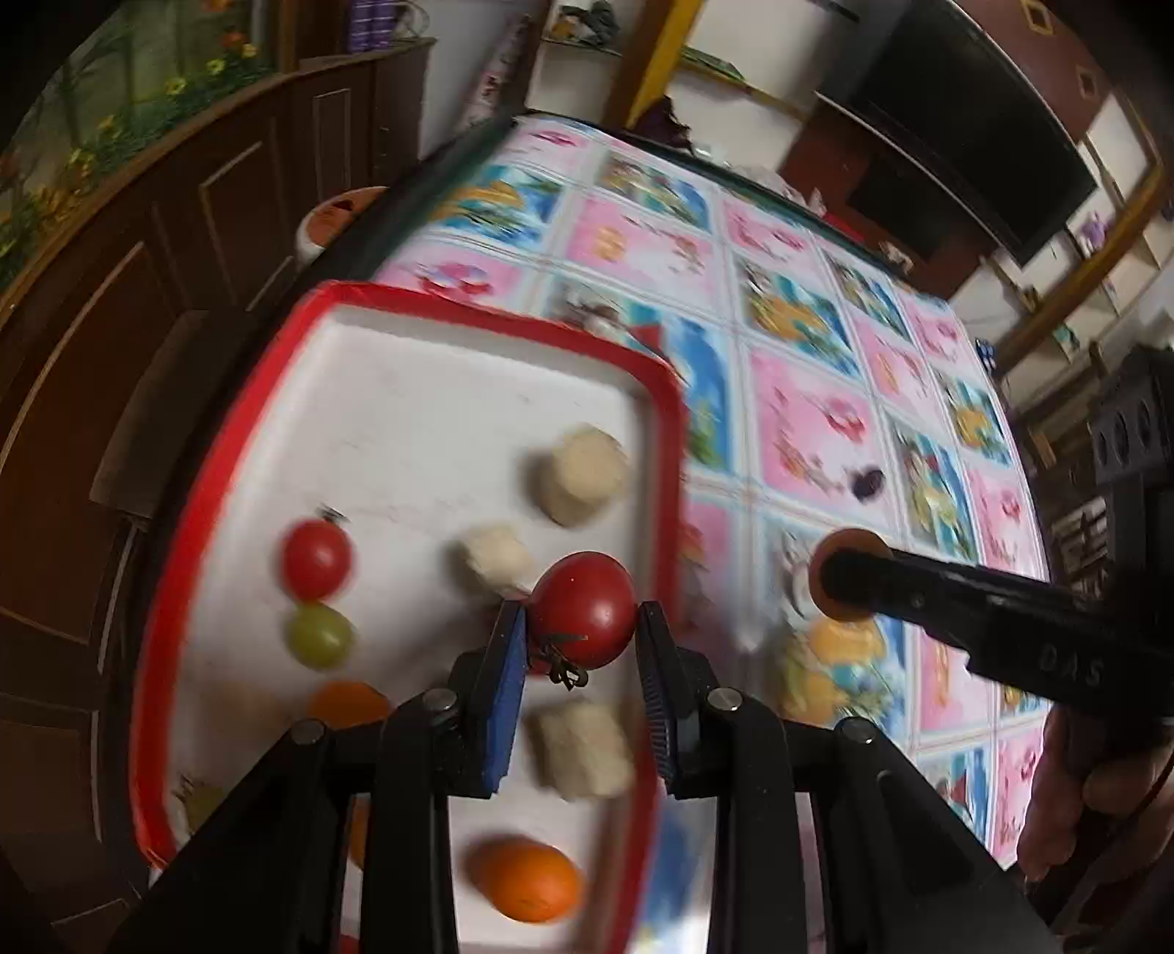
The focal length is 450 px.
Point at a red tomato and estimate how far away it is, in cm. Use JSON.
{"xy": [584, 610], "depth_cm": 10.7}
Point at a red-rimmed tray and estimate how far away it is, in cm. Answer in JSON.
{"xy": [412, 301], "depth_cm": 20.5}
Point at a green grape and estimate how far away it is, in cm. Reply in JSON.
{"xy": [320, 635], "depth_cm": 13.7}
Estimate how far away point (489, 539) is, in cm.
16.7
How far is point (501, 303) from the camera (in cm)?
25.7
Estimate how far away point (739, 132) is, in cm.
106.3
